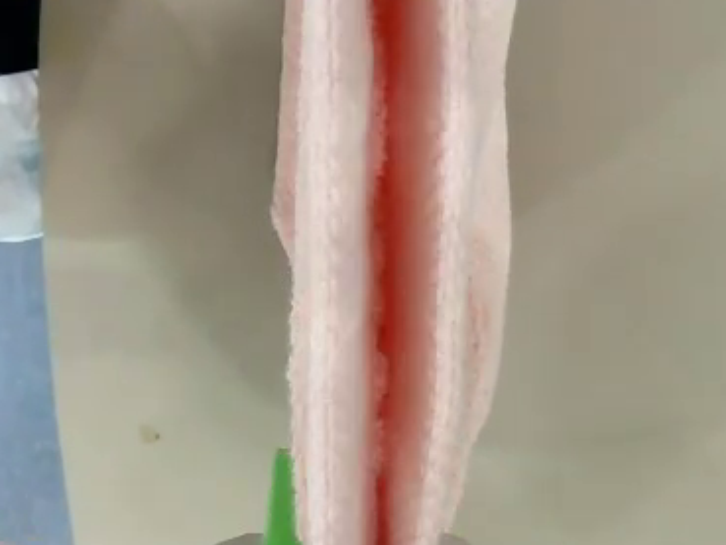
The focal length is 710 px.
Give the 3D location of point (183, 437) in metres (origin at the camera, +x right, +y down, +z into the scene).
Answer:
(-0.147, 0.136, 0.563)

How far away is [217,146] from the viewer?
1.656 ft

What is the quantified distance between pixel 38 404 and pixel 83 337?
53.15 inches

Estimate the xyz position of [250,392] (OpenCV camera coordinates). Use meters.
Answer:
(-0.086, 0.092, 0.537)

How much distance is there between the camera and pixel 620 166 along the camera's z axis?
1.426 ft

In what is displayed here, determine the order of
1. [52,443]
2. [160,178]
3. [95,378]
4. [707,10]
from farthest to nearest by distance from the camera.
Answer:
[52,443] > [95,378] > [160,178] > [707,10]

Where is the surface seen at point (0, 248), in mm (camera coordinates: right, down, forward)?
(-924, -67, 1662)

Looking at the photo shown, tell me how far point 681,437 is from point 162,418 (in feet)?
1.327

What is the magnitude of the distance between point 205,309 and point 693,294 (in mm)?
352

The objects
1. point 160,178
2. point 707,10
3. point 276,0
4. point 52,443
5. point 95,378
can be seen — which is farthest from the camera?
point 52,443

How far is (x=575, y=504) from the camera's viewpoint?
0.486 m

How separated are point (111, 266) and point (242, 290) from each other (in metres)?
0.118

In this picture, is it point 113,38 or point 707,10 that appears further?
point 113,38

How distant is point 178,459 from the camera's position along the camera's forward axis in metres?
0.568

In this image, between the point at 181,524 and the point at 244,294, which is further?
the point at 181,524

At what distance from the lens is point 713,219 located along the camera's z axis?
1.393 ft

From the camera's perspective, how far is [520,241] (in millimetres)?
462

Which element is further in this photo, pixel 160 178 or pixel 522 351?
pixel 160 178

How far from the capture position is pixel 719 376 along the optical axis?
17.38 inches

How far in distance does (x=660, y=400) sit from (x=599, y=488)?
7.9 cm

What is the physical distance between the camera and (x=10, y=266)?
166.3cm

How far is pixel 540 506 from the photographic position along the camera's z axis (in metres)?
0.493

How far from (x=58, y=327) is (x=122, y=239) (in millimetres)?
110
